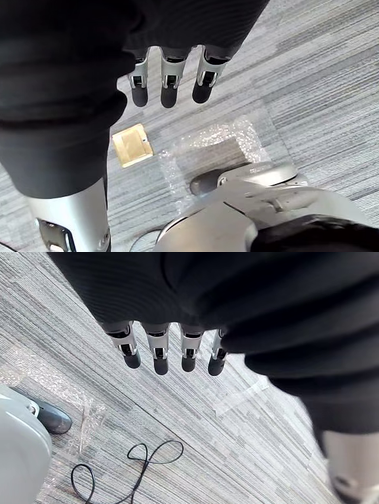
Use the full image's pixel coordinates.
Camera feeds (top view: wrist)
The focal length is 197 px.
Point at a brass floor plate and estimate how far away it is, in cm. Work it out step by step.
Position in the image: (130, 144)
Opposite edges: (125, 129), (137, 162)
Apparent span = sqrt((137 - 125)^2 + (162 - 129)^2) = 35 px
True span ≈ 11.6 cm
Depth = focal length * true span / apparent span = 197 * 11.6 / 35 = 65.3 cm
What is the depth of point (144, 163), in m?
0.630
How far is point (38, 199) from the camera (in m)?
0.066
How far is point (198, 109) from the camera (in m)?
0.616
